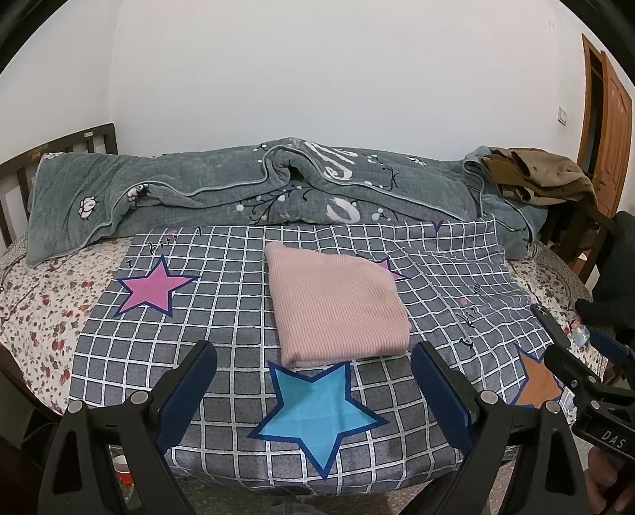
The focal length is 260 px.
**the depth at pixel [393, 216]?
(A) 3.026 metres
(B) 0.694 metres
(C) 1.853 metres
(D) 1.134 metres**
(B)

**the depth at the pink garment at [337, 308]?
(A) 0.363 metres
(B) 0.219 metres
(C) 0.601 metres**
(A)

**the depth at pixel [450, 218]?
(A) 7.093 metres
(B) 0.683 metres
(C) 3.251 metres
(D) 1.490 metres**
(B)

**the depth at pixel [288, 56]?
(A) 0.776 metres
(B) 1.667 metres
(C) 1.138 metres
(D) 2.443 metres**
(A)

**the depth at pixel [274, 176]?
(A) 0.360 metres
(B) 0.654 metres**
(B)

